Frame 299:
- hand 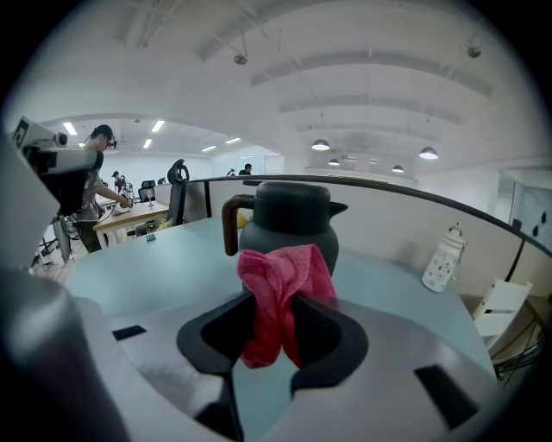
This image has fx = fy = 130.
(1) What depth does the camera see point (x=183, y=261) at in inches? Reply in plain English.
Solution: The camera is separated from point (x=183, y=261) by 13.2 inches.
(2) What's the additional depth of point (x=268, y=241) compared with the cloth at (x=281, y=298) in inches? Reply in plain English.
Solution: From the camera, point (x=268, y=241) is more distant than the cloth at (x=281, y=298) by 1.7 inches.
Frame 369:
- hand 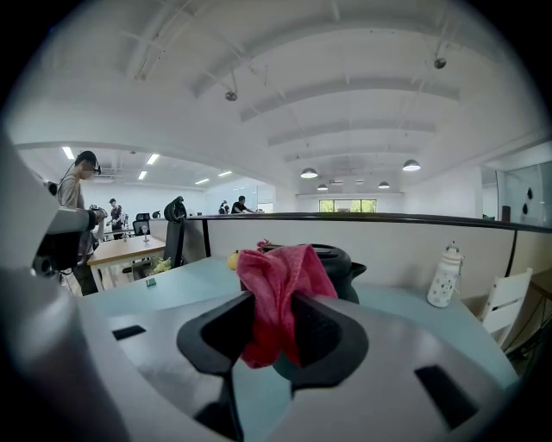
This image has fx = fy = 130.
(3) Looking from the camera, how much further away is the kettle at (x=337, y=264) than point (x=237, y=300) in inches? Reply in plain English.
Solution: Depth-wise, the kettle at (x=337, y=264) exceeds point (x=237, y=300) by 1.8 inches.
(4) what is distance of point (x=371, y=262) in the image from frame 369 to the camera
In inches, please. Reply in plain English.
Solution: Point (x=371, y=262) in the image from frame 369 lies at roughly 16.0 inches from the camera.
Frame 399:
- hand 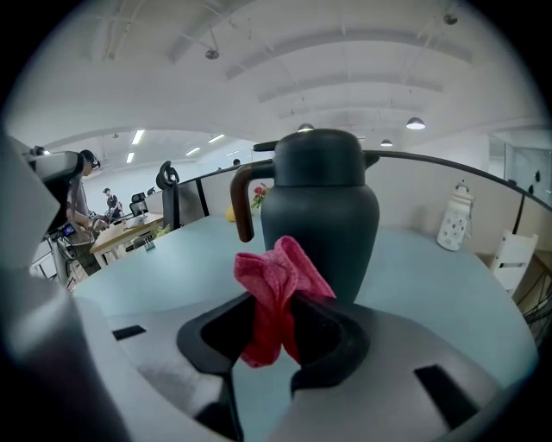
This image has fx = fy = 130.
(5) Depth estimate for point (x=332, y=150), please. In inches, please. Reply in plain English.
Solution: Seen from the camera, point (x=332, y=150) lies at a depth of 3.4 inches.
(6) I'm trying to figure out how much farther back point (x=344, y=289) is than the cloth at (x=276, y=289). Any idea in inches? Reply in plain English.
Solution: Subtracting the depth of the cloth at (x=276, y=289) from that of point (x=344, y=289) gives 1.4 inches.
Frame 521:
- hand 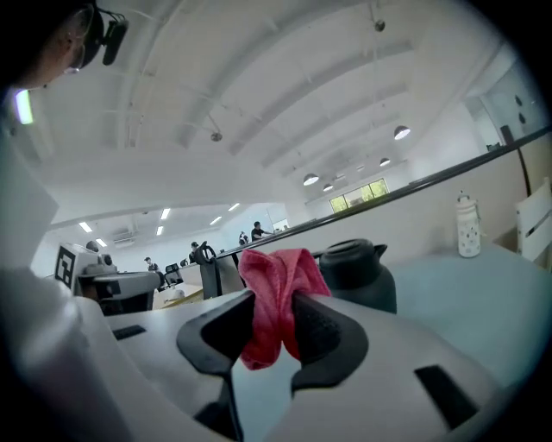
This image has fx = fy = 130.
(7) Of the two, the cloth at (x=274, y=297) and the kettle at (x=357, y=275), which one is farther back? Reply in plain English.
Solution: Checking the cloth at (x=274, y=297) against the kettle at (x=357, y=275), the farther from the camera turns out to be the kettle.
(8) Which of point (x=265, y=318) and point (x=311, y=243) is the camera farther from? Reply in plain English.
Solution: Of point (x=265, y=318) and point (x=311, y=243), the one farther from the camera is point (x=311, y=243).
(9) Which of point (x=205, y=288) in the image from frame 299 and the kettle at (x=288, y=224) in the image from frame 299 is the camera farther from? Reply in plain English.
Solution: Comparing how far point (x=205, y=288) in the image from frame 299 and the kettle at (x=288, y=224) in the image from frame 299 are from the camera, the farther is point (x=205, y=288) in the image from frame 299.
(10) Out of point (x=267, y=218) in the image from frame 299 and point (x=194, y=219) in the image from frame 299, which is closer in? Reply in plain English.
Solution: Out of point (x=267, y=218) in the image from frame 299 and point (x=194, y=219) in the image from frame 299, closest to the camera is point (x=267, y=218) in the image from frame 299.
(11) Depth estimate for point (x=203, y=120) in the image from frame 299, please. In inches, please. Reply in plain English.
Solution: The range from the camera to point (x=203, y=120) in the image from frame 299 is 81.1 inches.
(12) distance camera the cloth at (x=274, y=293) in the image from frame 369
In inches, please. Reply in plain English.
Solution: The camera sees the cloth at (x=274, y=293) in the image from frame 369 at a depth of 3.6 inches.
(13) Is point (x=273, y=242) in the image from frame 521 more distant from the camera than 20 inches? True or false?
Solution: true
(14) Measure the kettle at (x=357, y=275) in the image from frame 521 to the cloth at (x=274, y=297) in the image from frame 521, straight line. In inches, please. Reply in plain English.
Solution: The Euclidean distance from the kettle at (x=357, y=275) in the image from frame 521 to the cloth at (x=274, y=297) in the image from frame 521 measures 5.2 inches.
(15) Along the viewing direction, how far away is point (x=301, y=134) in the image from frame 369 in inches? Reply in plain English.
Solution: The depth of point (x=301, y=134) in the image from frame 369 is 141.3 inches.
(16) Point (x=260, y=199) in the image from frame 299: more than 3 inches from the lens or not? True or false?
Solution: true
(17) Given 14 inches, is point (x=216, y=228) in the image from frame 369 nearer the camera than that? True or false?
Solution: false
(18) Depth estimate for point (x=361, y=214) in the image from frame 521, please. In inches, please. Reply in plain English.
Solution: The image puts point (x=361, y=214) in the image from frame 521 at a depth of 17.8 inches.
